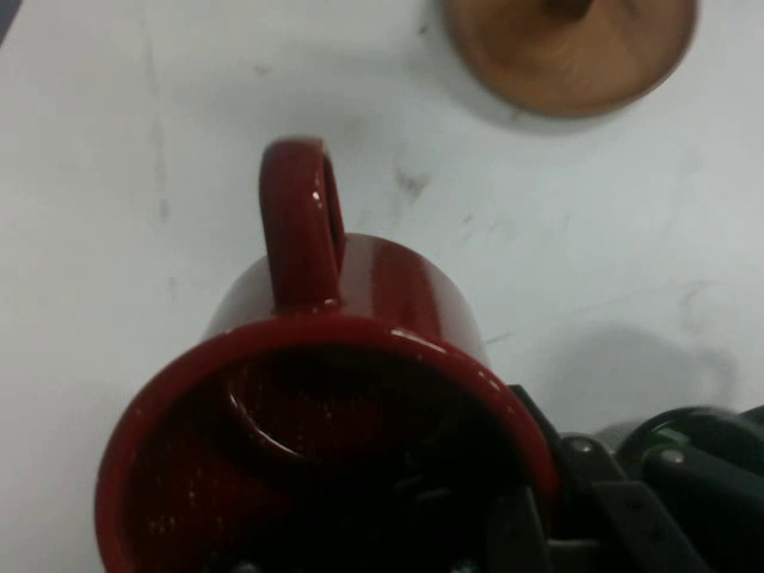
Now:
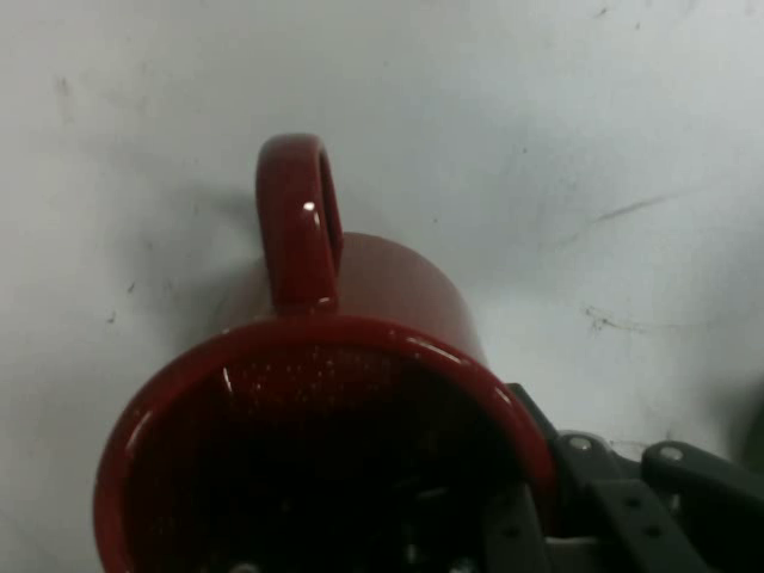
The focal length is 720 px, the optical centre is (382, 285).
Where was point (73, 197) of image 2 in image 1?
[177, 335]
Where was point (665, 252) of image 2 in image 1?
[521, 361]
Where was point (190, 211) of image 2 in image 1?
hidden
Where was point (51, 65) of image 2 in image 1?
[173, 263]
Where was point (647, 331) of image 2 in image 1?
hidden
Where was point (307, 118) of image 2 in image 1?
hidden
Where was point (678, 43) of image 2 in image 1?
[516, 246]
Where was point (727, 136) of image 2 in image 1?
[549, 295]
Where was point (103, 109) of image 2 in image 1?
[199, 286]
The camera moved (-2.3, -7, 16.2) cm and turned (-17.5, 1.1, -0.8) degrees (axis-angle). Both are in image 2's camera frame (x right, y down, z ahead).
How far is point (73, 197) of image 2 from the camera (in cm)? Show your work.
Match in image 1: (177, 335)
Lens distortion: small
Without the rotation = (177, 335) rotated by (17.5, -1.1, 0.8) degrees = (157, 108)
Disparity in y = 108 - 197 = -89 px
Pixels from centre = 108 - 285 = -177 px
Depth = (focal length * move down - pixels from centre * move ahead) / disparity = (720 * (-7) - (-177) * 16.2) / (-89) = (-5040 - (-2867.4)) / (-89) = -2172.6 / (-89) = 24.4 cm
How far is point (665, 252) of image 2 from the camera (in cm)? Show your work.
Match in image 1: (521, 361)
Lens distortion: small
Without the rotation = (521, 361) rotated by (17.5, -1.1, 0.8) degrees = (509, 141)
Disparity in x = 509 - 665 = -156 px
Pixels from centre = 509 - 382 = 127 px
Depth = (focal length * move right - pixels from centre * move ahead) / disparity = (720 * (-2.3) - 127 * 16.2) / (-156) = (-1656 - 2057.4) / (-156) = -3713.4 / (-156) = 23.8 cm
